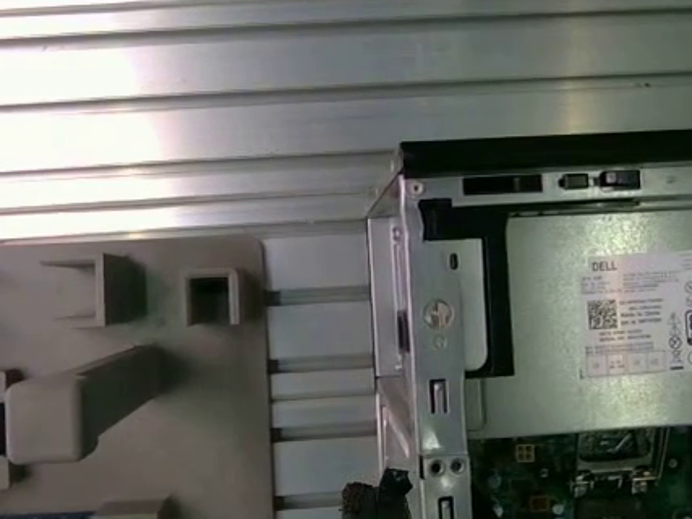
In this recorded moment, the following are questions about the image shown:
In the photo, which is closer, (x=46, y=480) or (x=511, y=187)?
(x=511, y=187)

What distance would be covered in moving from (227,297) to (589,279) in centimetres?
20.5

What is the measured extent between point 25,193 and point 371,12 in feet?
0.768

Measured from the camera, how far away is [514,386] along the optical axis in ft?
0.731

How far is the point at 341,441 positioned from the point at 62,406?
7.36 inches

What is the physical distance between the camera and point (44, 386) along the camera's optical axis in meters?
0.230

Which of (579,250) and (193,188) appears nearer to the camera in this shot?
(579,250)

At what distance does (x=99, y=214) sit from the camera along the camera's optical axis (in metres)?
0.378

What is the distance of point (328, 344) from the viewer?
1.245ft

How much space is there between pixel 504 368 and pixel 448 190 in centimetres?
6.2

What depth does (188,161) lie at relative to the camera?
0.381 metres

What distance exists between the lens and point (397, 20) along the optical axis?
387 millimetres

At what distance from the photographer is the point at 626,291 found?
22.5 centimetres

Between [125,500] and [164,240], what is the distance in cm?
15.1

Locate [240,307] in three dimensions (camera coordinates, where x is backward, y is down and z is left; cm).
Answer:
(-34.0, 2.5, 5.6)

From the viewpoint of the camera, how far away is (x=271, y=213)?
38.1 centimetres

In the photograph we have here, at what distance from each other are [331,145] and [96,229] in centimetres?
14.8

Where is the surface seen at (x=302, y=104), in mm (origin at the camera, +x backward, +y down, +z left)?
(-384, -92, 26)

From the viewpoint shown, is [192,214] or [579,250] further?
[192,214]

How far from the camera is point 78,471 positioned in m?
0.365

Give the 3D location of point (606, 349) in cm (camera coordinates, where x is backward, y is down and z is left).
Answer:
(-22.5, 3.1, -9.1)
